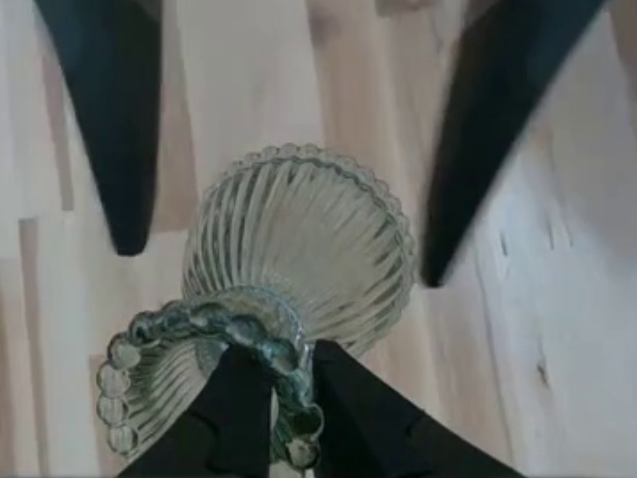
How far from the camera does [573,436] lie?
0.345m

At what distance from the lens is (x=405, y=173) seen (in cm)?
37.2

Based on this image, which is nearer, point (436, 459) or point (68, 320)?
point (436, 459)

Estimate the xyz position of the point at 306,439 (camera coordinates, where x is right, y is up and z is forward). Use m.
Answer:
(-0.002, -0.032, 0.090)

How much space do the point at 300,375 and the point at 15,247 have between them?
358mm

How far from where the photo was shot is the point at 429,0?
1.272 ft

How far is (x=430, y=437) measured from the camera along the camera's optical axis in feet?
0.230

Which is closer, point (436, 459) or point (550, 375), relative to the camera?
point (436, 459)

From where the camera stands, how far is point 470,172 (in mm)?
106

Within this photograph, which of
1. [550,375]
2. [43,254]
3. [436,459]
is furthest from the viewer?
[43,254]

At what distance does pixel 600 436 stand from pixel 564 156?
0.532 ft

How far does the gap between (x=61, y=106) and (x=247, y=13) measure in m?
0.146

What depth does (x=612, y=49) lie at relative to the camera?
376mm

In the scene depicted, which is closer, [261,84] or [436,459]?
[436,459]

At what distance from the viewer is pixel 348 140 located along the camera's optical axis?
1.238 ft

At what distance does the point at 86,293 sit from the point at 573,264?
305 mm

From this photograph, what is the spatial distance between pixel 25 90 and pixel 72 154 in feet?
0.209

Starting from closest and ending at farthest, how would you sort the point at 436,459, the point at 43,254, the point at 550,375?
1. the point at 436,459
2. the point at 550,375
3. the point at 43,254

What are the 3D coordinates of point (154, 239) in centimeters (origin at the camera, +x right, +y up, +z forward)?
(-11.0, -0.1, 37.6)

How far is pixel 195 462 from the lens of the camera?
6.0 cm

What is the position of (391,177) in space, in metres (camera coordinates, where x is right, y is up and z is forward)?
(0.044, 0.038, 0.372)

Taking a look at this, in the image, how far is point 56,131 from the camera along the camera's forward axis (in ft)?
1.288

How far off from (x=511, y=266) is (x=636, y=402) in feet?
0.326
